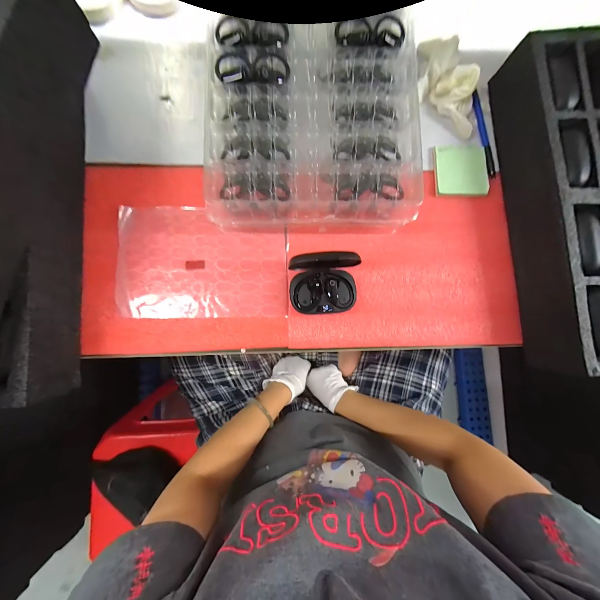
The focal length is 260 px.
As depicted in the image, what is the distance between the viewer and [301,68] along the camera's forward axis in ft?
1.056

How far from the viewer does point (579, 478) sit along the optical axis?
0.762 m

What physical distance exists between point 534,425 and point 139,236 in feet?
4.166

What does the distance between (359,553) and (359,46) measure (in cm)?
54.0

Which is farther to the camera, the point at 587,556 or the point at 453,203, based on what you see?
the point at 453,203

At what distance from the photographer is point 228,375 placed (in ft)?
1.612

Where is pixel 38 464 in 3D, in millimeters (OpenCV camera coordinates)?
(-584, 367, 578)

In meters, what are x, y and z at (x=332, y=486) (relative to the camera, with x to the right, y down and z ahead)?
(0.036, 0.205, 0.285)

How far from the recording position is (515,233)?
381mm

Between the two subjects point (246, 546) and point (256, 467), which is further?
point (256, 467)

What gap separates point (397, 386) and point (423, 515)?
300mm

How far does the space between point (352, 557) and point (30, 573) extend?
0.856 meters

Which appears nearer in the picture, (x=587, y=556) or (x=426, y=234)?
(x=587, y=556)

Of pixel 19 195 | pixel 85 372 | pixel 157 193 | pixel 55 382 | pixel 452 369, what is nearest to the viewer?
pixel 19 195

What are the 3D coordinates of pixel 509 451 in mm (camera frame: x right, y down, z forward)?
(795, 576, 982)

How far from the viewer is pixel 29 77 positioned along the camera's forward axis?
0.797ft

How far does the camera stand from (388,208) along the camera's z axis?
347 mm

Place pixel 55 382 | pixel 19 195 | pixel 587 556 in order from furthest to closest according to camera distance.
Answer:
pixel 55 382, pixel 19 195, pixel 587 556

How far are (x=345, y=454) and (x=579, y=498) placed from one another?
38.18 inches

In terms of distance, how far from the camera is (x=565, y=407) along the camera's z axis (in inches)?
30.74

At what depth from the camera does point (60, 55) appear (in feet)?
0.871

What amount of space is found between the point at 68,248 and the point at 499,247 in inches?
23.32

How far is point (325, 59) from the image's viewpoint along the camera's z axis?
12.54 inches
